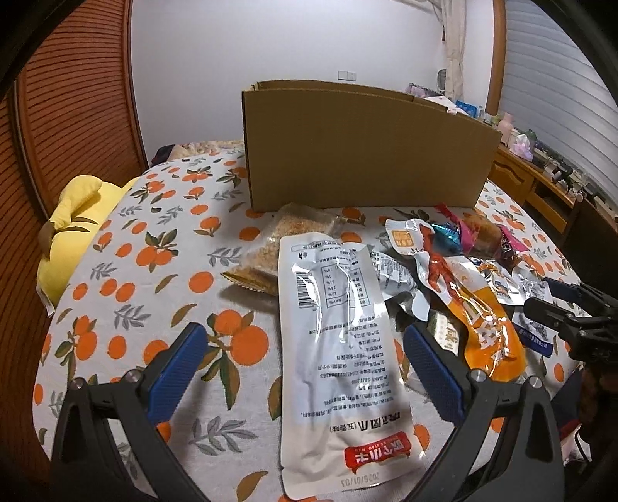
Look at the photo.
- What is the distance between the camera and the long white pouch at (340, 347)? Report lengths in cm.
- 11.9 centimeters.
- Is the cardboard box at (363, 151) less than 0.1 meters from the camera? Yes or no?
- No.
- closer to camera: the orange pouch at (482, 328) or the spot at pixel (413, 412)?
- The spot at pixel (413, 412).
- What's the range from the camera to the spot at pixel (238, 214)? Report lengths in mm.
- 236 millimeters.
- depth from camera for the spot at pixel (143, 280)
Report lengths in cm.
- 16.7 centimeters.
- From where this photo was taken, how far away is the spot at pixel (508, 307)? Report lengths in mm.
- 141 millimeters.
